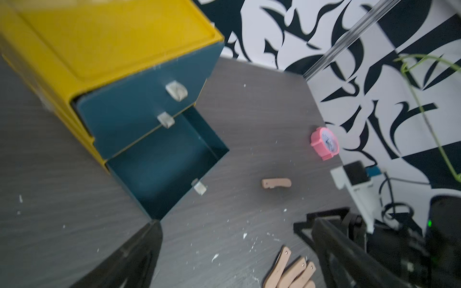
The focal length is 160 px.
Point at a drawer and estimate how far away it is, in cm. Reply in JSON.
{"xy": [119, 110], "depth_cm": 16.3}
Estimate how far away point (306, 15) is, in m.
0.558
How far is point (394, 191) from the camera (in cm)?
57.9
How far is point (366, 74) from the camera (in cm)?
63.4
